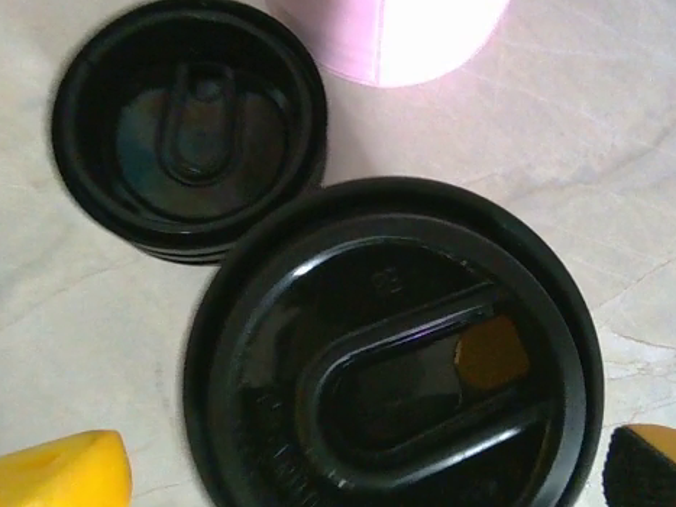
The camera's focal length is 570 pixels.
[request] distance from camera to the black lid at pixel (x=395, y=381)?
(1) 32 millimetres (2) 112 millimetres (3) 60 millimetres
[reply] 2
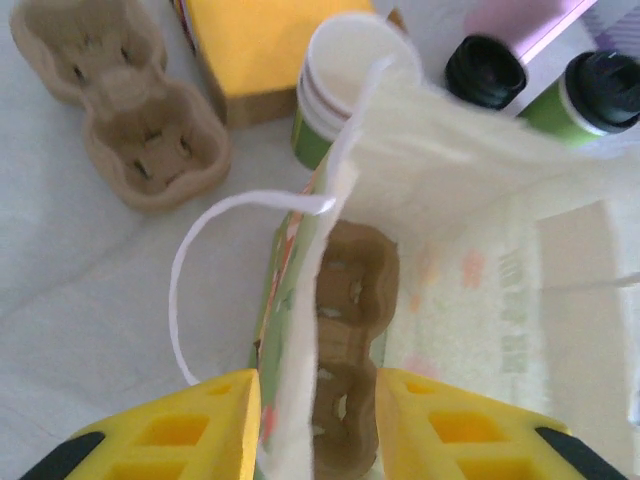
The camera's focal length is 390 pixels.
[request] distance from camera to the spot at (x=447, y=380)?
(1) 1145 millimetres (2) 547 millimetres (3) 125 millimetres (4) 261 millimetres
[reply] 4
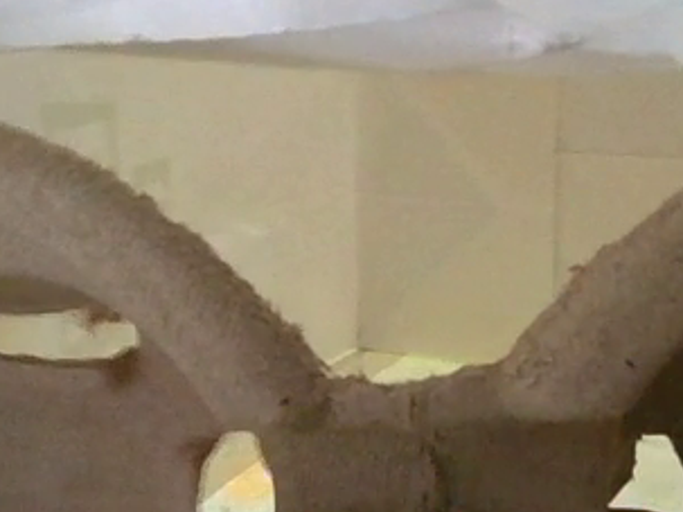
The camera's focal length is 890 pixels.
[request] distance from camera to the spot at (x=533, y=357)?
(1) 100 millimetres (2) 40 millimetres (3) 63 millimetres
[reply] 3
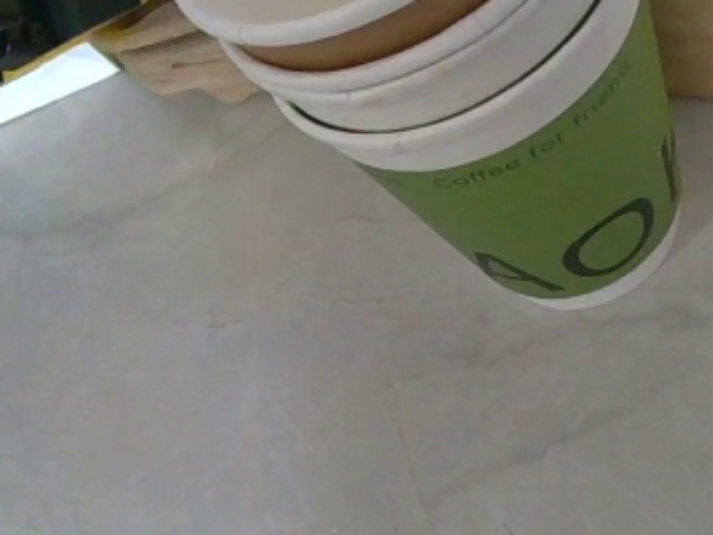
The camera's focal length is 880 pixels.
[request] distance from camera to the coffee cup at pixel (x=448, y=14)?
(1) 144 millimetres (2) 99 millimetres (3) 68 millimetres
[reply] 1
